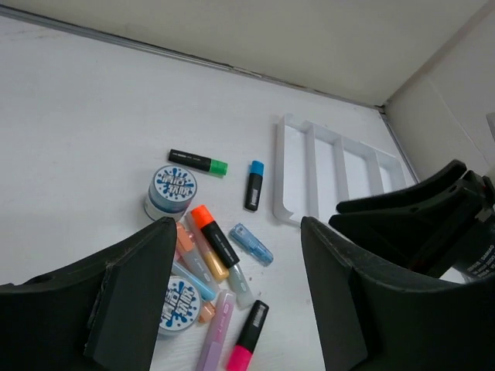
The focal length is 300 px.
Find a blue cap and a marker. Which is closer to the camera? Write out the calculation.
Blue cap: at (257, 166), depth ≈ 58.1 cm
Marker: at (241, 355), depth ≈ 39.4 cm
Compare the depths: 39.4 < 58.1
Closer: marker
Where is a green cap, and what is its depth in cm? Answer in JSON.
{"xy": [217, 166], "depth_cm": 53.9}
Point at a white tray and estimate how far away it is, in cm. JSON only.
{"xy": [323, 169], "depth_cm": 68.2}
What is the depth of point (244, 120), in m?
0.657
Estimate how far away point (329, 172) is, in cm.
68.6
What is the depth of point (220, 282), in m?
0.446
